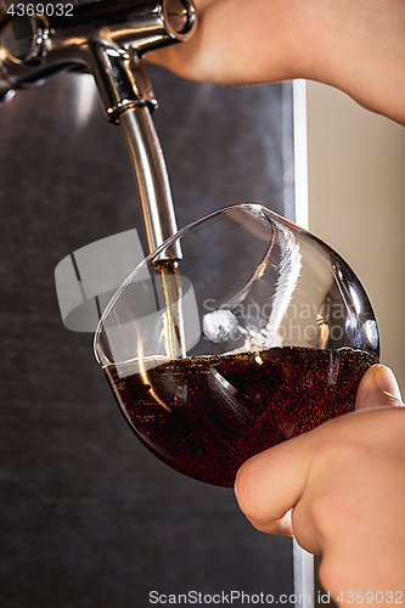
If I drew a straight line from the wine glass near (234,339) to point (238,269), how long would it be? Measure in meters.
0.024 m
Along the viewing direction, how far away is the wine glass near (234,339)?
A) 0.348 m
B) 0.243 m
B) 0.243 m
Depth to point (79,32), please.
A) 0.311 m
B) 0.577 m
A) 0.311 m
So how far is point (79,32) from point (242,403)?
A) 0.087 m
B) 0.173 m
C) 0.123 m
B) 0.173 m
